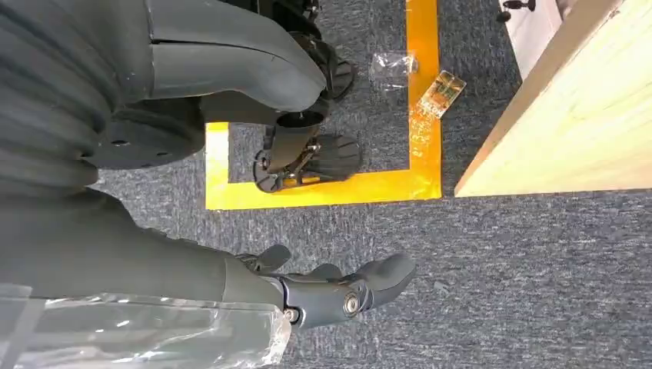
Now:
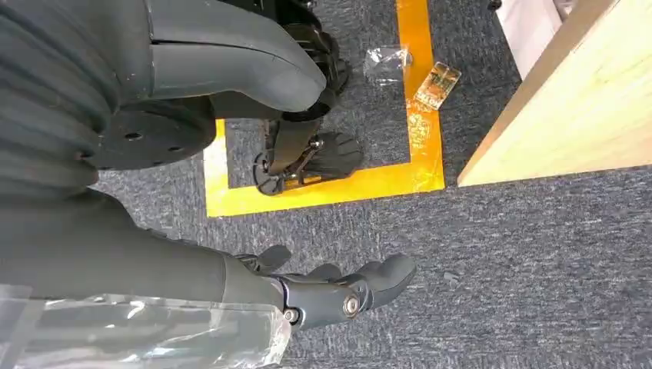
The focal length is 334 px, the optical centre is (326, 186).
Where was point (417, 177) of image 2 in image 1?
[415, 185]
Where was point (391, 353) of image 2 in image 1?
[377, 356]
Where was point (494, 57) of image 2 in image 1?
[500, 69]
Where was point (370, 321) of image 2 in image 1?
[358, 324]
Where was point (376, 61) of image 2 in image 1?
[382, 66]
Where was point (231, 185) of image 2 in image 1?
[230, 180]
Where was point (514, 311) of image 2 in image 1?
[501, 325]
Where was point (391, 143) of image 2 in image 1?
[391, 149]
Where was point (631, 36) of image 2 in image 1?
[597, 83]
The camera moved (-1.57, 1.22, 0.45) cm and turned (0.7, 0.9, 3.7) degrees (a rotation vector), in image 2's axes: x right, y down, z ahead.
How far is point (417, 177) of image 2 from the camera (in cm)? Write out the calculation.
In image 1: (415, 185)
Lens distortion: small
Without the rotation = (415, 185) rotated by (-0.7, -0.9, -3.7) degrees = (409, 184)
Parallax in x = 409 − 417 = -8 px, too small to triangulate
Depth ≈ 65.1 cm
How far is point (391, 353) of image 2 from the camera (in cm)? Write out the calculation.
In image 1: (377, 356)
Lens distortion: small
Without the rotation = (377, 356) rotated by (-0.7, -0.9, -3.7) degrees = (383, 357)
Parallax in x = 383 − 391 = -8 px, too small to triangulate
Depth ≈ 63.4 cm
